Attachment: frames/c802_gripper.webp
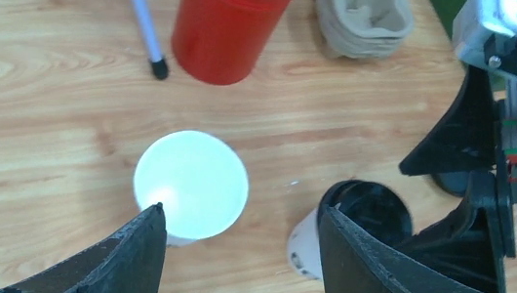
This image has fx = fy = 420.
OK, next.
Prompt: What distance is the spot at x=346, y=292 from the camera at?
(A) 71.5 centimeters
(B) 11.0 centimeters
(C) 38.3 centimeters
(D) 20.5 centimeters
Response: (B) 11.0 centimeters

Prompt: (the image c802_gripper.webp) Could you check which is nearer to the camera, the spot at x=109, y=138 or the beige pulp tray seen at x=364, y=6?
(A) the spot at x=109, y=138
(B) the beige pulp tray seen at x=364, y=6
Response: (A) the spot at x=109, y=138

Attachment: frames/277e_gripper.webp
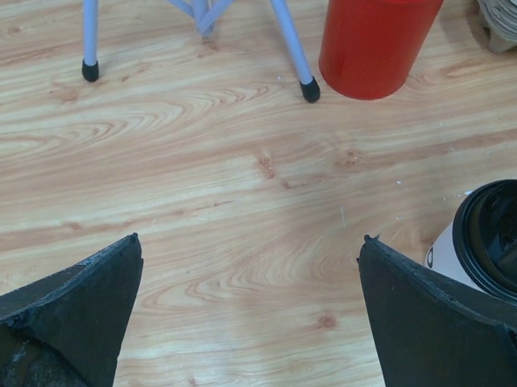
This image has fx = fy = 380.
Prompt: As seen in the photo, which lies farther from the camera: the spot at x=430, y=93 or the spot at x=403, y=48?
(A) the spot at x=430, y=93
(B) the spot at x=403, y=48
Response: (A) the spot at x=430, y=93

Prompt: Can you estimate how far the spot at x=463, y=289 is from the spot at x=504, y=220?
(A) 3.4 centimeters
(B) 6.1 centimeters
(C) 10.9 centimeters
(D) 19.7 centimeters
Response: (D) 19.7 centimeters

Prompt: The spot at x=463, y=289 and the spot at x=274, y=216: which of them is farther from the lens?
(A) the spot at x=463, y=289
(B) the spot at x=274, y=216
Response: (B) the spot at x=274, y=216

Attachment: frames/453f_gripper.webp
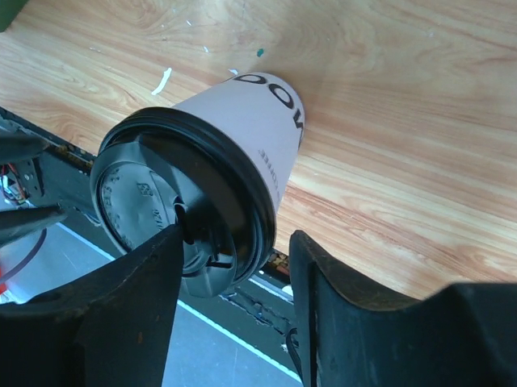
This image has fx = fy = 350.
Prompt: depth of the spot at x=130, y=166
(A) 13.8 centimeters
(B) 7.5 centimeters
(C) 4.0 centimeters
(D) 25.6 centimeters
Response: (A) 13.8 centimeters

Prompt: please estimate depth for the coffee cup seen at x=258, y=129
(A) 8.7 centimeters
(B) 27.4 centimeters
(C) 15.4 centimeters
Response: (C) 15.4 centimeters

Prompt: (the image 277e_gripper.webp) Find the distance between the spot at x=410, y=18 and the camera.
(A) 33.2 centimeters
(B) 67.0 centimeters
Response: (A) 33.2 centimeters

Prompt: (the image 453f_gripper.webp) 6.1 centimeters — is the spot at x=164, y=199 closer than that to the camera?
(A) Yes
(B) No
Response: (B) No

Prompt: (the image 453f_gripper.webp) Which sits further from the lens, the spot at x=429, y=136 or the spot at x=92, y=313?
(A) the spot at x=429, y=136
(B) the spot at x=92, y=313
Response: (A) the spot at x=429, y=136

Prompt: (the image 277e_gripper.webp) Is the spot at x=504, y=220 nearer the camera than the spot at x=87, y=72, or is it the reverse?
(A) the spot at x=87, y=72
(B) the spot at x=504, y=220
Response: (B) the spot at x=504, y=220

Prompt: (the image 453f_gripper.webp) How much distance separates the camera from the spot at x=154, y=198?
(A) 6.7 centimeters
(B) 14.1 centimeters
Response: (B) 14.1 centimeters

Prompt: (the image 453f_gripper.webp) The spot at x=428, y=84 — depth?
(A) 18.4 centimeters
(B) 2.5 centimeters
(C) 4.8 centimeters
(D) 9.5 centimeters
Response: (A) 18.4 centimeters

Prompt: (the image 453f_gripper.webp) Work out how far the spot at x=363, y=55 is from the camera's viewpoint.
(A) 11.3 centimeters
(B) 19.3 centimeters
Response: (B) 19.3 centimeters

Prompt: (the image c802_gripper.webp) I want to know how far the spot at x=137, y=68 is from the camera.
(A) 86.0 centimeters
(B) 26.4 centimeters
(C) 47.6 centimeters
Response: (C) 47.6 centimeters

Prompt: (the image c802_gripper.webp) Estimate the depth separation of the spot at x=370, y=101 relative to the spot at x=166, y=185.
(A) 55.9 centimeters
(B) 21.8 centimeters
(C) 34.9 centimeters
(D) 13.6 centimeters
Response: (B) 21.8 centimeters

